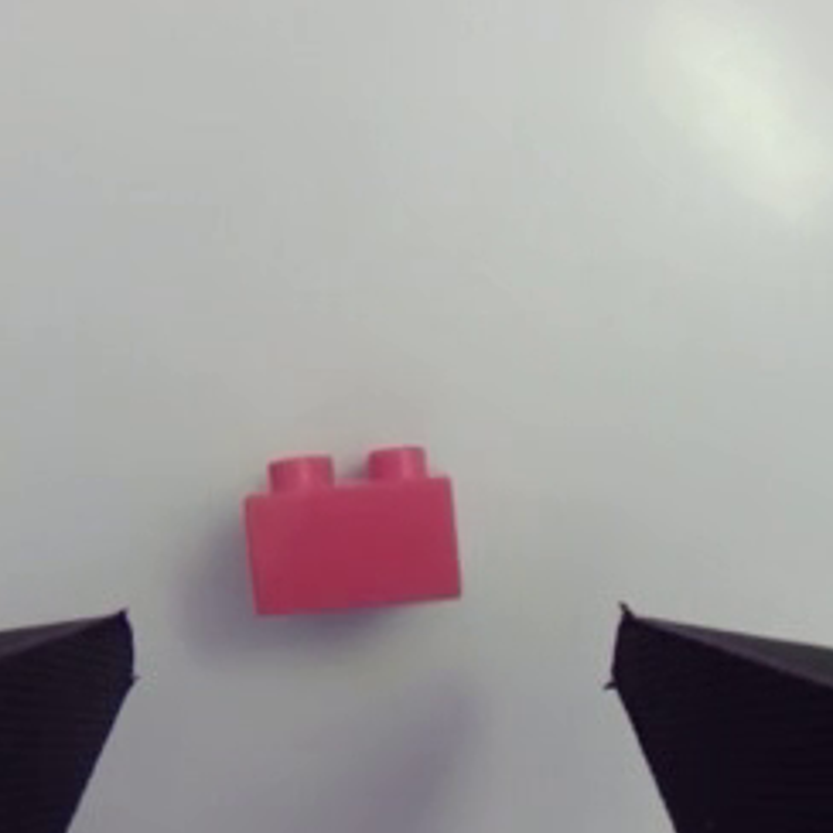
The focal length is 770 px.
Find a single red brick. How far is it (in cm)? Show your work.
Location: (349, 544)
Endpoints: (248, 542), (454, 519)
Apparent size = sqrt((454 - 248)^2 + (542 - 519)^2) = 207 px
True size: about 3.1 cm
Depth = focal length * true size / apparent size = 770 * 3.1 / 207 = 11.5 cm
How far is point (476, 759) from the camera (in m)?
0.144
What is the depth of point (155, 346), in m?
0.146
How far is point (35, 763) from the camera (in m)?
0.077
